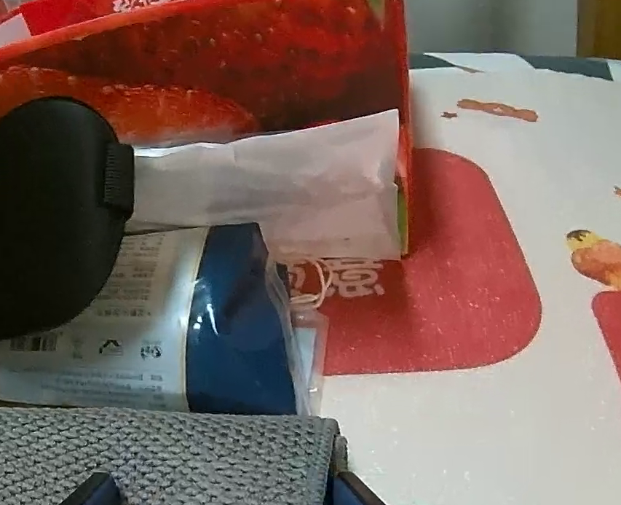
Query: From this vantage point, how far off is the red box at pixel x=176, y=69?
Result: 8.3 in
Query: Distance, the blue-and-white packet at pixel x=176, y=324 to the red box at pixel x=176, y=69?
Result: 4.1 in
Query: Need the closer of the surface at x=599, y=139 and the surface at x=226, y=334 to the camera.
Result: the surface at x=226, y=334
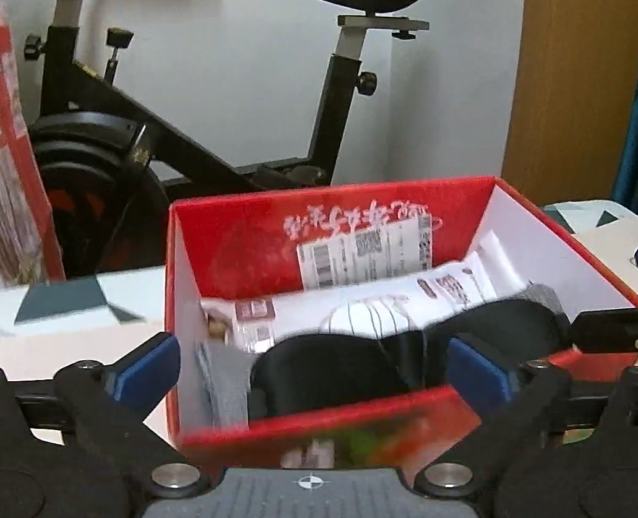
Query: From this vantage point, how far off is the black eye mask at pixel x=352, y=363?
Result: 11.4 in
Query: Distance, the red cardboard box at pixel x=525, y=208 to the black eye mask at pixel x=352, y=363?
Result: 8.8 in
Query: Need the closer of the grey knitted cloth at pixel x=228, y=382 and the surface at x=6, y=322 to the camera.
Result: the grey knitted cloth at pixel x=228, y=382
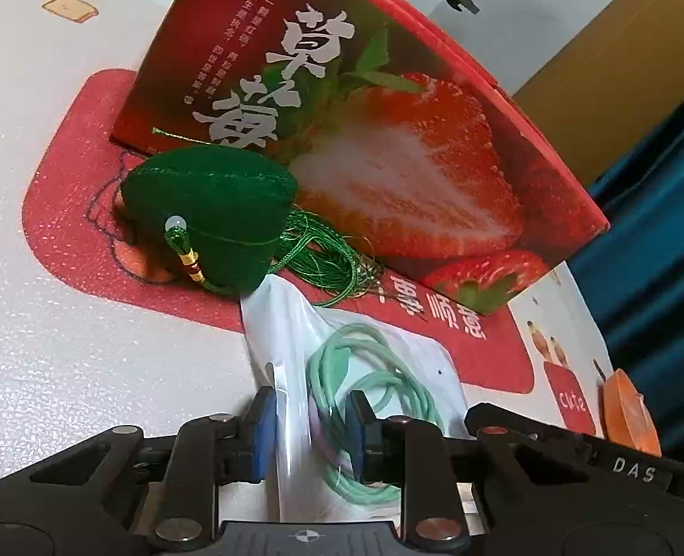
Query: From this vantage point, how far off is the strawberry box at pixel x=375, y=132?
Result: 8.3 in
Query: Distance, the strawberry box at pixel x=375, y=132 to the green sachet at pixel x=211, y=216?
Result: 3.9 in
Query: Need the closer of the green sachet at pixel x=211, y=216 and the surface at x=573, y=483 to the camera.
Result: the surface at x=573, y=483
